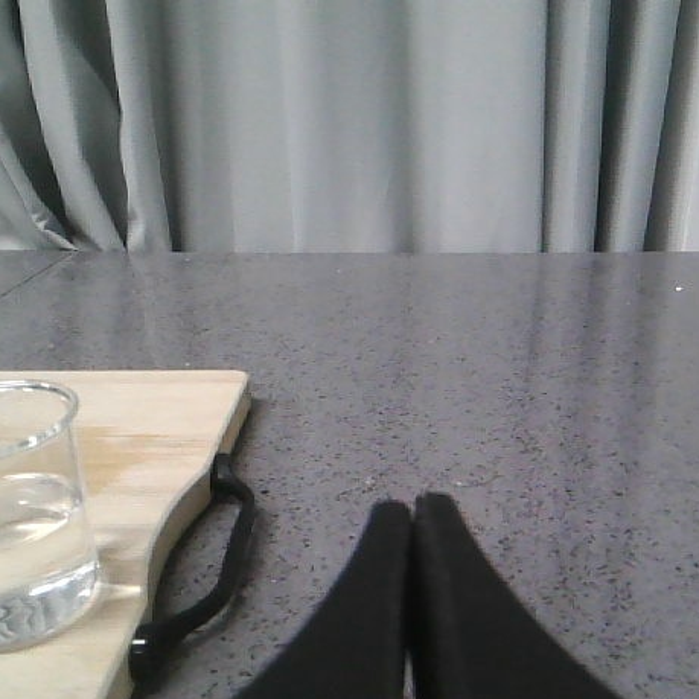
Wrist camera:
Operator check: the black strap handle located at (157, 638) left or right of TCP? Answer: left
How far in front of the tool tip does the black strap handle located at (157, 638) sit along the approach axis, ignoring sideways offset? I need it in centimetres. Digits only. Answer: 7.5
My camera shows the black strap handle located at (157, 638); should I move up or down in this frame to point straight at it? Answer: down
